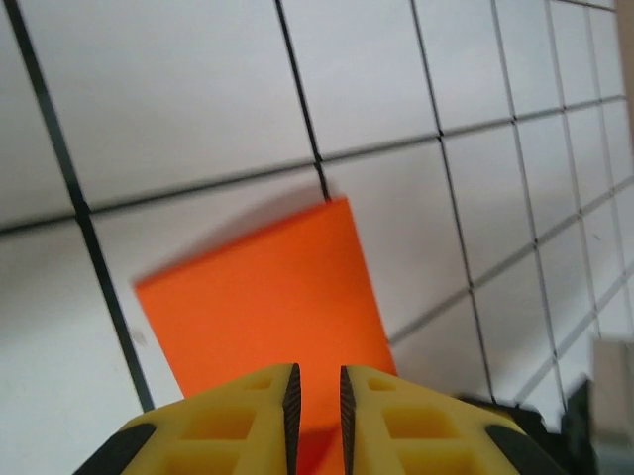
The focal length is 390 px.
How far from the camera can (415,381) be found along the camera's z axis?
219 mm

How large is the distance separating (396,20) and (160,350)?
0.686 ft

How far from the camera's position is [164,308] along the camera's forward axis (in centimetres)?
13.8

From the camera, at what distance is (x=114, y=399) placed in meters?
0.128

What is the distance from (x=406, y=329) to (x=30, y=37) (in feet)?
0.662

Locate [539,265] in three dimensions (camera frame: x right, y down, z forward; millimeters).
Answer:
(182, 21, 316)

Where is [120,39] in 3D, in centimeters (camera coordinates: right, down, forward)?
(-6.7, -6.9, 13.3)

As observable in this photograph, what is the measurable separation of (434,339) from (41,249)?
0.199 metres

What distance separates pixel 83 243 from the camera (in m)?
0.125

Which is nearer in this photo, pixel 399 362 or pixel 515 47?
pixel 399 362

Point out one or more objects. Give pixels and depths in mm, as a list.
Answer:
- orange paper (263, 298): 161 mm

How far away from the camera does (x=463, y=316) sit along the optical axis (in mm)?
249

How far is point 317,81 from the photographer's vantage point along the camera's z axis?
0.606 feet

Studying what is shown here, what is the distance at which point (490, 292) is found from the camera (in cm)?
27.0

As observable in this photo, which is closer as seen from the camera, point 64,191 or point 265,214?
point 64,191

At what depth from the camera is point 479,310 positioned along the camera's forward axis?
26.0cm

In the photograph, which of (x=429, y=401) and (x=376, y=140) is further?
(x=376, y=140)

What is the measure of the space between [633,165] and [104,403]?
600 mm
